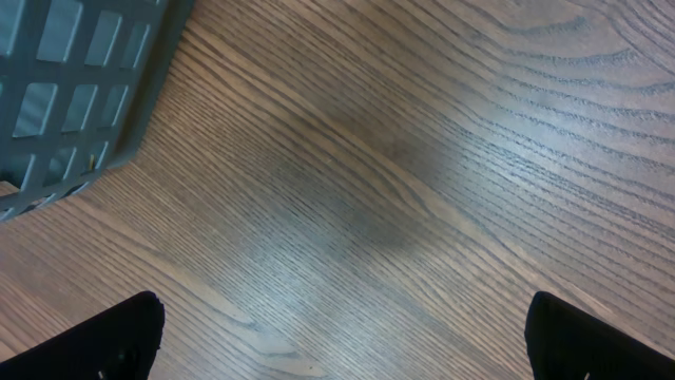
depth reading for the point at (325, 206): 24.0 centimetres
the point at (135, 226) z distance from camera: 27.2 centimetres
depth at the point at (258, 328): 27.0 centimetres
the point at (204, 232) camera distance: 26.2 centimetres
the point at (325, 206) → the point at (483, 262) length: 11.3 centimetres
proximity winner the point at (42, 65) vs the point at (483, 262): the point at (42, 65)
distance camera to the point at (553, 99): 20.1 centimetres
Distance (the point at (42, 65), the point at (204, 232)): 14.9 centimetres
